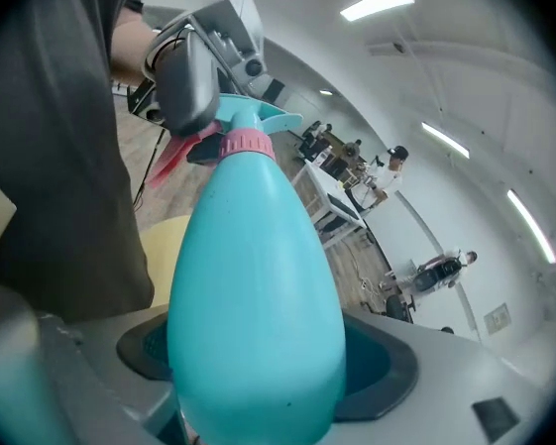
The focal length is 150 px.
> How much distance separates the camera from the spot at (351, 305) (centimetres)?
198.3 centimetres, roughly.
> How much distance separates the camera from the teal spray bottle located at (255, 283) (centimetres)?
4.5 centimetres, roughly.
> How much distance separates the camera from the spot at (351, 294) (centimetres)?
215.6 centimetres, roughly.
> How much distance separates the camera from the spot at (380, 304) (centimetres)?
250.8 centimetres, roughly.
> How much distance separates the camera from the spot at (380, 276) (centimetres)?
331.5 centimetres, roughly.
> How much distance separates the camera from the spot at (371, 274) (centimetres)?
306.8 centimetres, roughly.
